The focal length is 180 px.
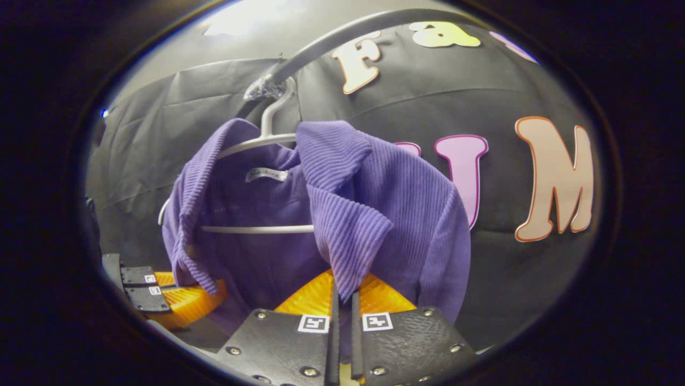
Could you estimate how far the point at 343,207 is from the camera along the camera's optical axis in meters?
0.104

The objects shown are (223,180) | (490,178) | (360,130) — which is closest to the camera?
(223,180)

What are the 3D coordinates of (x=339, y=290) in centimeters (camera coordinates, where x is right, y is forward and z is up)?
(-0.3, 9.5, -6.8)

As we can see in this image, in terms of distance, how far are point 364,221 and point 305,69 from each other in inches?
35.40

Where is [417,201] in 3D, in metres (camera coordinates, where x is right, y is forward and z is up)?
(0.062, 0.133, -0.004)

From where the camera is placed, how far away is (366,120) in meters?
0.466

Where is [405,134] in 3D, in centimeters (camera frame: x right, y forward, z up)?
(16.0, 39.5, 18.1)

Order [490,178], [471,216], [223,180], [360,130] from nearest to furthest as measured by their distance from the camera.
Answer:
[223,180] < [490,178] < [471,216] < [360,130]

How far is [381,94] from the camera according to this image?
1.342 ft

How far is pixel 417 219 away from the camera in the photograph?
0.132 m

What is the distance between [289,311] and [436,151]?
415 millimetres

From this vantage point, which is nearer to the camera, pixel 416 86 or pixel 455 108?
pixel 455 108

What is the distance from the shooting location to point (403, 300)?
0.263ft

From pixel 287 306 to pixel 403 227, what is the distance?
108 mm

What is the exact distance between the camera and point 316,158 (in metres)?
0.118

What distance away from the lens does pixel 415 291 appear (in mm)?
133

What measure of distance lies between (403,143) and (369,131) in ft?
0.385

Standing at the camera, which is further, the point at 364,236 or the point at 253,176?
the point at 253,176

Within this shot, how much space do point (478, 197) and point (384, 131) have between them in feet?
1.027

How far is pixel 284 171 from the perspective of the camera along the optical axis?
0.564 feet

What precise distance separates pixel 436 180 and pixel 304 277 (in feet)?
0.519

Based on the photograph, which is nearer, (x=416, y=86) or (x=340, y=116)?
(x=416, y=86)

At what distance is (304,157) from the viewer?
0.396ft
